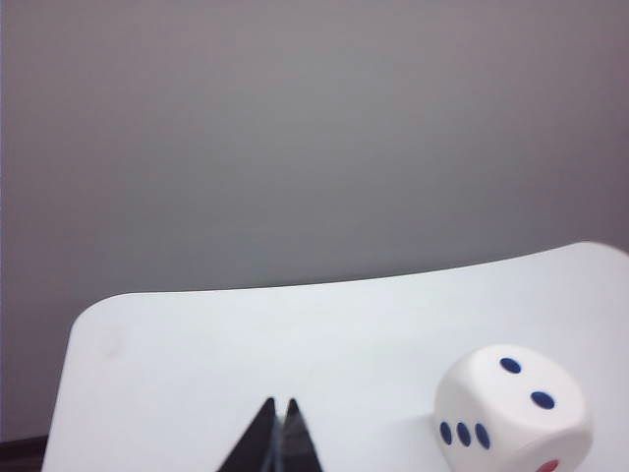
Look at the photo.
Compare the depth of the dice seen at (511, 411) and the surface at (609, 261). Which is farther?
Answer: surface at (609, 261)
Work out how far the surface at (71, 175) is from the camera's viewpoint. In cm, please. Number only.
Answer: 71.6
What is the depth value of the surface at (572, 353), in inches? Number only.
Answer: 18.1
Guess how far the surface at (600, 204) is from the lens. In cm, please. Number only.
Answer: 109.4
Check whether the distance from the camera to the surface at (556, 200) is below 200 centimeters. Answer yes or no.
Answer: Yes
